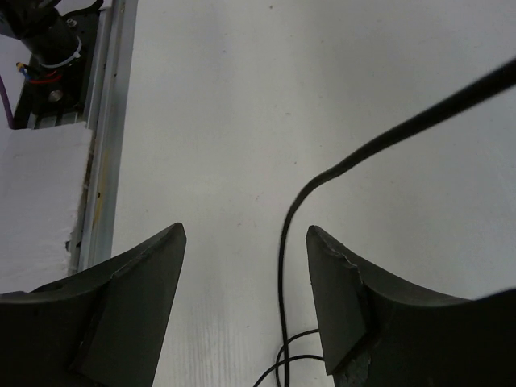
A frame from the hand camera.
What distance along the pointing axis separates the jaws from the metal rail at (106, 122), in cm? Answer in JSON.
=> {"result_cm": 25.1}
Left/right offset of the metal rail at (106, 122) with respect to the end effector, in cm? Answer in JSON. Count right as positive.
=> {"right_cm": -19.3}
